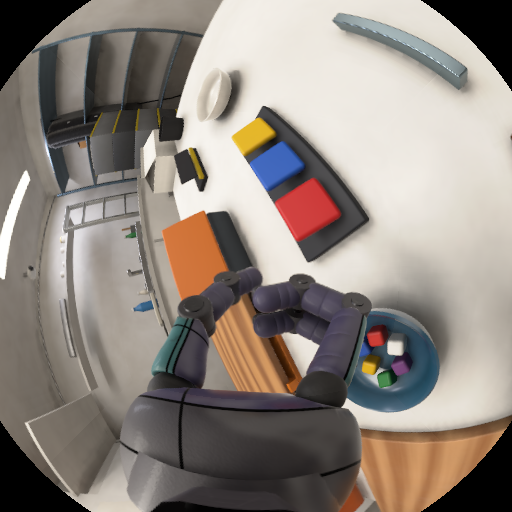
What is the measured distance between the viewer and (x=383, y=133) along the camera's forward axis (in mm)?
93

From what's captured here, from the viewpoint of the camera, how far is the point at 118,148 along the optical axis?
3.756 feet

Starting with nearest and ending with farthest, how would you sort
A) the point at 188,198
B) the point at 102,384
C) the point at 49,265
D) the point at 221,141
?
the point at 221,141
the point at 188,198
the point at 102,384
the point at 49,265

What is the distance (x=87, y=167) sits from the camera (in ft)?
6.237

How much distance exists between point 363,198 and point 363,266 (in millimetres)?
57

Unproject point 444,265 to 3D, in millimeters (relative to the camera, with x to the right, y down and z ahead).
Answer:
(132, 7, 80)

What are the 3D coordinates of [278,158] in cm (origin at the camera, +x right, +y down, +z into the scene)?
(2.1, -9.1, 15.5)

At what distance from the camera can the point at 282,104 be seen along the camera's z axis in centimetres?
15.9

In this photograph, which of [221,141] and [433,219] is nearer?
[433,219]

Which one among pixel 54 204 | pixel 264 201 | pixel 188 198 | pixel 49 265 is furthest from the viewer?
pixel 54 204

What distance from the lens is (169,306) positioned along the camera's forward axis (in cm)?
107.7

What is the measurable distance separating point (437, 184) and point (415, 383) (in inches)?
6.12

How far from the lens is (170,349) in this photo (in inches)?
1.74

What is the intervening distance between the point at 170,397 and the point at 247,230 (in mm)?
255

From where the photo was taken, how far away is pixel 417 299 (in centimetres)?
10.0

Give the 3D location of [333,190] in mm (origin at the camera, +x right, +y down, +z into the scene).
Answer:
(64, -54, 135)

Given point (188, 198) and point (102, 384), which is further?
point (102, 384)

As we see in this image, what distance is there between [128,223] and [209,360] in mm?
2315

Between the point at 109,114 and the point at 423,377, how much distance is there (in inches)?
98.54

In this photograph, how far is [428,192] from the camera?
0.081 m

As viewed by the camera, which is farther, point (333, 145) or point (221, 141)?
point (221, 141)

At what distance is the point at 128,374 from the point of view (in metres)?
1.476

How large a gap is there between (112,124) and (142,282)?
1918 millimetres
